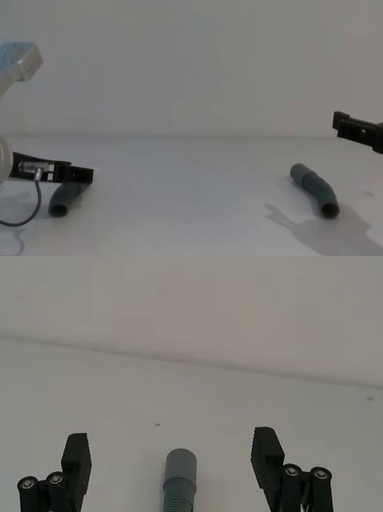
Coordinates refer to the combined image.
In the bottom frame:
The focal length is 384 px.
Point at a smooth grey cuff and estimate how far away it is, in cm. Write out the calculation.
Pixel: (181, 463)
Edge pixels: (165, 467), (195, 468)
Size in the image = sqrt((195 - 165)**2 + (468 - 467)**2) = 30 px
True size ~ 2.6 cm
Depth = focal length * true size / size in the image = 384 * 2.6 / 30 = 33.3 cm
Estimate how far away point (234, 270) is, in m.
0.46
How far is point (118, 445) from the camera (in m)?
0.39
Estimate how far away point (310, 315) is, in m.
0.47
